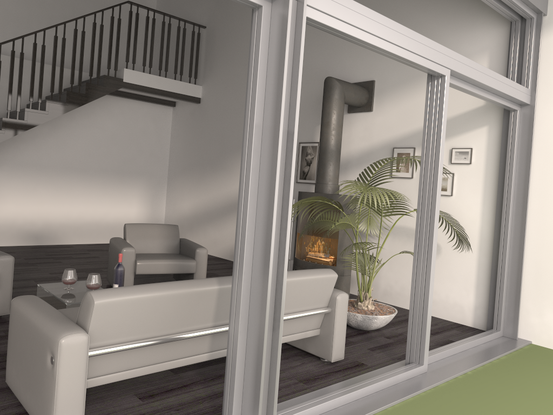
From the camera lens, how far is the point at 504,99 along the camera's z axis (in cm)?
429

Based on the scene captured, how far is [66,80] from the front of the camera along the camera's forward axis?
8.12 m

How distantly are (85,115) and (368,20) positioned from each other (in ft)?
22.3

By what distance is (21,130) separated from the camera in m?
6.80

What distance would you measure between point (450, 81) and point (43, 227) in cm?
697

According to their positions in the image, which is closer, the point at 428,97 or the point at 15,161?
the point at 428,97

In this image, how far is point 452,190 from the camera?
5.08 metres

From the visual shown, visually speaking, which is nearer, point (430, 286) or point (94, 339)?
point (94, 339)

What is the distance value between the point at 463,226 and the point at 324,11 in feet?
10.8

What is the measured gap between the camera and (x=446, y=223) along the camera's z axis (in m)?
4.90

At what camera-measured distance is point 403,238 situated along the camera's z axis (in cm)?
552

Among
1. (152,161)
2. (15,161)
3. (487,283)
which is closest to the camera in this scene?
(487,283)

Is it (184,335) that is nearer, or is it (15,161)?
(184,335)

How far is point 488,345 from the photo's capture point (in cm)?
423

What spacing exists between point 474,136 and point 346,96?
60.2 inches

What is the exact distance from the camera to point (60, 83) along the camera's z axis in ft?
23.4

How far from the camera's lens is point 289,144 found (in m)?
2.39

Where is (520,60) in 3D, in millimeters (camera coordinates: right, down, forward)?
(2327, -1228, 4566)

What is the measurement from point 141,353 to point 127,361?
0.08 m

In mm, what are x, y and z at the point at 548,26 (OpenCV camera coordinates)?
(2553, -1519, 4484)

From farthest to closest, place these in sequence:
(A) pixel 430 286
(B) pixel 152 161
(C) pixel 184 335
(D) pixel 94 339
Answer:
1. (B) pixel 152 161
2. (A) pixel 430 286
3. (C) pixel 184 335
4. (D) pixel 94 339

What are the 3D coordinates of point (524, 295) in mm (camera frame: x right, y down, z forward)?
(2342, 1010, 4526)

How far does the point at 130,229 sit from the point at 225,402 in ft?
11.7
